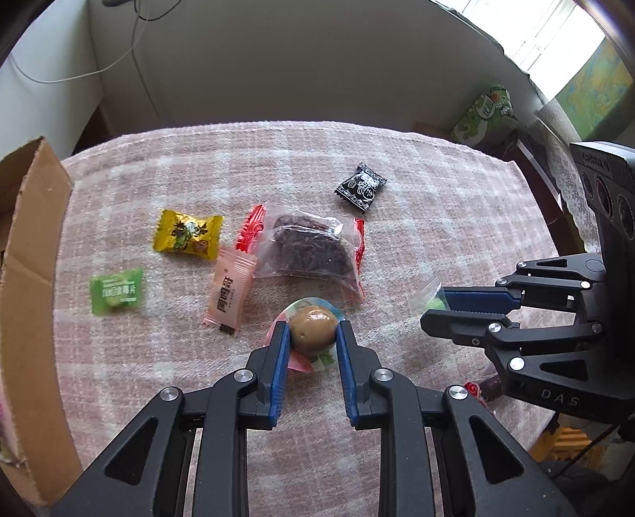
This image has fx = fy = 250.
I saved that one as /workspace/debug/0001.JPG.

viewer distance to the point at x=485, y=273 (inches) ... 8
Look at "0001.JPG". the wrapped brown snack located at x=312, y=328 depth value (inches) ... 5
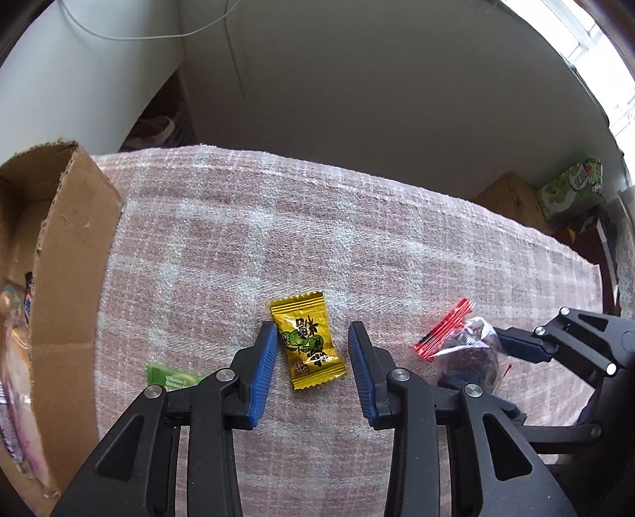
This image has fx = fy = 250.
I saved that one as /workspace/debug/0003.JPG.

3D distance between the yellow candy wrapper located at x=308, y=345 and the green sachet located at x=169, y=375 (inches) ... 3
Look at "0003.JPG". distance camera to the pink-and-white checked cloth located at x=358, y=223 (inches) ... 6
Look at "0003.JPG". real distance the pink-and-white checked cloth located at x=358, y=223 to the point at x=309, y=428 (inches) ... 5
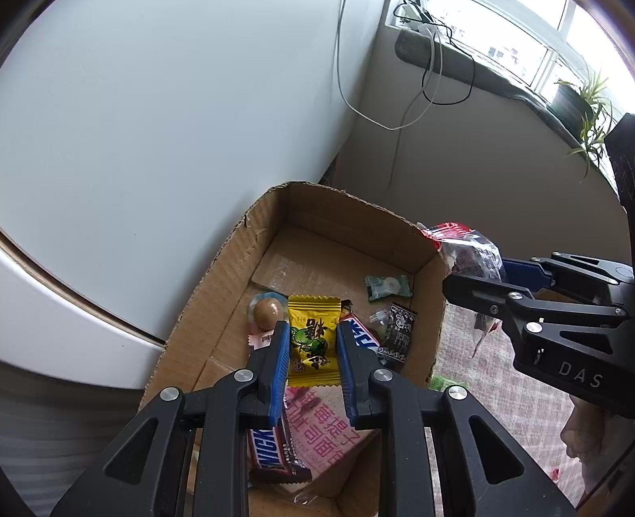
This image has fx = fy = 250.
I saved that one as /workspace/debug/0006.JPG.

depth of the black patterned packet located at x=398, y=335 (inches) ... 8
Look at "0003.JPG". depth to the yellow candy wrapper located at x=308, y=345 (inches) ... 5
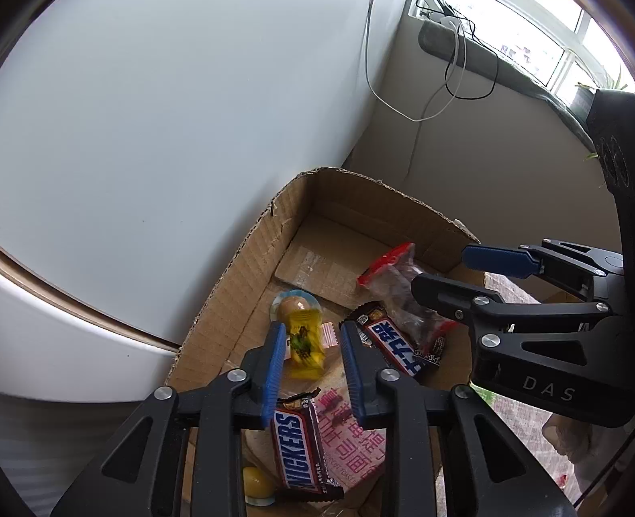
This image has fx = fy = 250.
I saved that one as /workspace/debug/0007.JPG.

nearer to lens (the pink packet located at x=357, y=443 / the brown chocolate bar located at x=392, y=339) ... pink packet
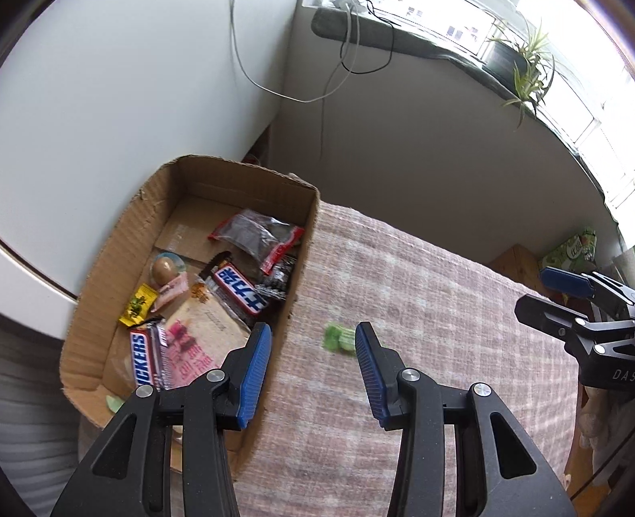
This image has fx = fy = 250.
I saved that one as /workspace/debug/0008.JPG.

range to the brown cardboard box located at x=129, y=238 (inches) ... 7
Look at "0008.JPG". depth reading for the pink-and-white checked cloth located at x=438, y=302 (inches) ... 11
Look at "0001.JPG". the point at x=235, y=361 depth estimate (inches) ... 5
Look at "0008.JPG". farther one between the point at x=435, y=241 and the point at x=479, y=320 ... point at x=435, y=241
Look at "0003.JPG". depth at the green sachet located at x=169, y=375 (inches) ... 4
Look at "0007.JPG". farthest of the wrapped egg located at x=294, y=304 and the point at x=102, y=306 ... wrapped egg located at x=294, y=304
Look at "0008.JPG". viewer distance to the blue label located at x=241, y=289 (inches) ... 8
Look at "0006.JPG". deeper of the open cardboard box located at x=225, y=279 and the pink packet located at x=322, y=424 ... open cardboard box
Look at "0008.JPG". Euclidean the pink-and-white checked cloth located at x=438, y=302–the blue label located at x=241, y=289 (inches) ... 9
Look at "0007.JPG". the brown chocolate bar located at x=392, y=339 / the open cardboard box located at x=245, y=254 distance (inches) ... 5
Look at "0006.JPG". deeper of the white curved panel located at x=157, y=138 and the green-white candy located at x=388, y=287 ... green-white candy
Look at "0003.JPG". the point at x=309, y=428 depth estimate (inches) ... 4
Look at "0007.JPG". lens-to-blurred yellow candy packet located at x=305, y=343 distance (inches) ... 6
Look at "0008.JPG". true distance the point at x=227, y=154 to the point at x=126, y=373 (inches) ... 15
